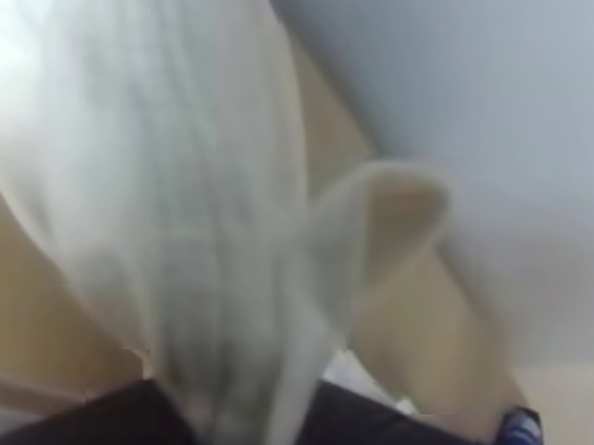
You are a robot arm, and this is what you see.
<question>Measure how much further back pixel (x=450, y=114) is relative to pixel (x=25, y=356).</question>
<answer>Approx. 495 mm.</answer>
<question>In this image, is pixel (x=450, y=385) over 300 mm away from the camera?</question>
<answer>Yes.</answer>
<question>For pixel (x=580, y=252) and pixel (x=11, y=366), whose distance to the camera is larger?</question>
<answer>Pixel (x=580, y=252).</answer>
